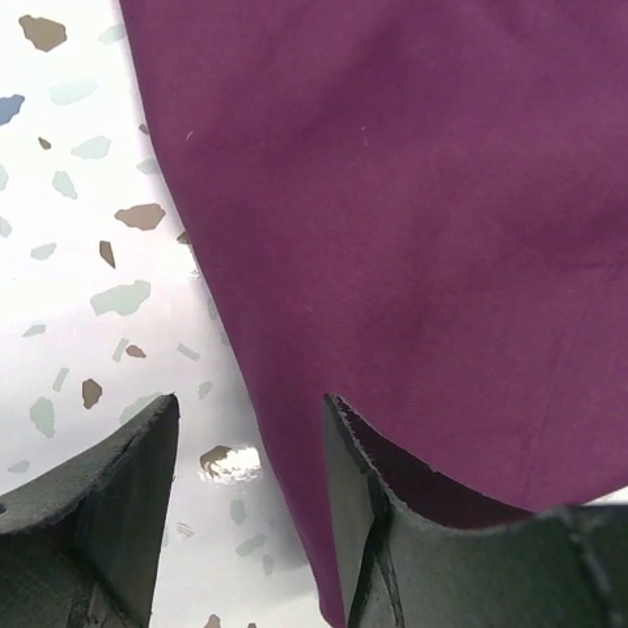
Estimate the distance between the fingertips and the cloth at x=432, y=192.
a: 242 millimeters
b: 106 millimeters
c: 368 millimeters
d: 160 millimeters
b

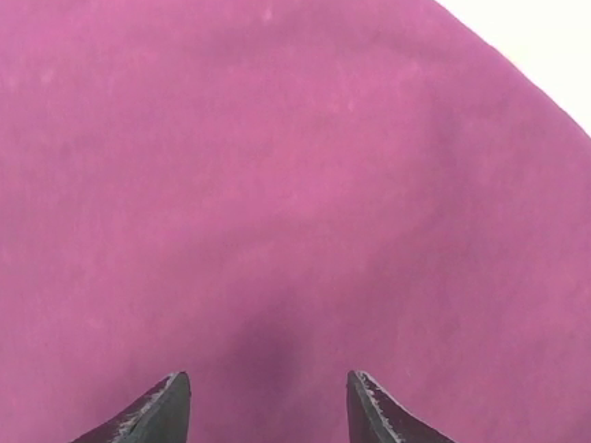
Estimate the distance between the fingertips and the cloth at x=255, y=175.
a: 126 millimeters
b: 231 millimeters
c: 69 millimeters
c

